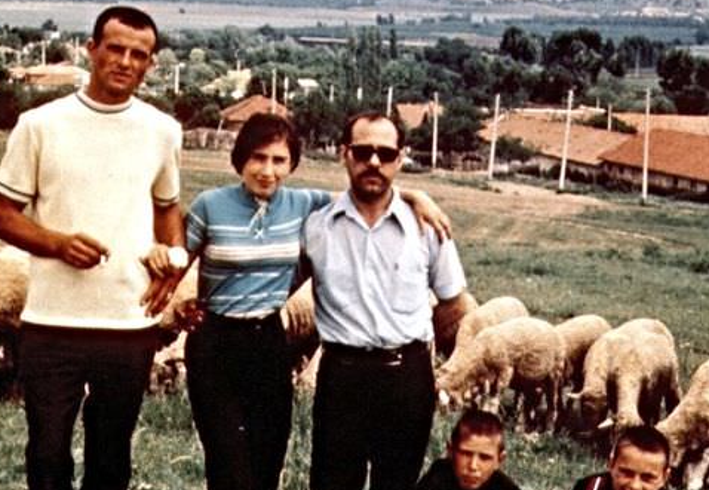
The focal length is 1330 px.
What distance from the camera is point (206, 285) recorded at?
6693 millimetres

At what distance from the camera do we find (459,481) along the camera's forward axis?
6.89m

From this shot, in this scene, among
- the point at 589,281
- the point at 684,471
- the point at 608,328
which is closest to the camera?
the point at 684,471

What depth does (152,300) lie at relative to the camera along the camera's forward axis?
21.3 feet

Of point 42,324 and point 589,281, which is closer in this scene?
point 42,324

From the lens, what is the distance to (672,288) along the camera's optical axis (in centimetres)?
3194

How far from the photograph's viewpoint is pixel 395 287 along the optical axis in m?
6.79

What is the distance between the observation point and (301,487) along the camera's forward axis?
11.0 metres

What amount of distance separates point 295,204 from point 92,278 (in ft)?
3.64

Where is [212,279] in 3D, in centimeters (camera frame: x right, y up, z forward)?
(-70, -17, 666)

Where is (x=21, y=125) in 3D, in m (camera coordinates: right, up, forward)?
(-1.54, 0.55, 6.29)

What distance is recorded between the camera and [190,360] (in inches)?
265

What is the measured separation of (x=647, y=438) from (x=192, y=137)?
6408 cm

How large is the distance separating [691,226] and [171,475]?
142 feet

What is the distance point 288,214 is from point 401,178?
59057 mm

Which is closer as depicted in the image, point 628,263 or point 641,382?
point 641,382

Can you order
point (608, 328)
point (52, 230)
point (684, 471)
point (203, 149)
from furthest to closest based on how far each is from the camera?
point (203, 149) → point (608, 328) → point (684, 471) → point (52, 230)

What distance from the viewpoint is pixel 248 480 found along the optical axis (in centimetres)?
683

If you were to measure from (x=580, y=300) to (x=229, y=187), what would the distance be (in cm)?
2148

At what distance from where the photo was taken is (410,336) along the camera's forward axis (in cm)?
683

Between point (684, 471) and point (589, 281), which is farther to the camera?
point (589, 281)

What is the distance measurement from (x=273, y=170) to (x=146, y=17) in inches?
37.7

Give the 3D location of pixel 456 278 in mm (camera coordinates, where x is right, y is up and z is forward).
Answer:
(543, -178, 7080)
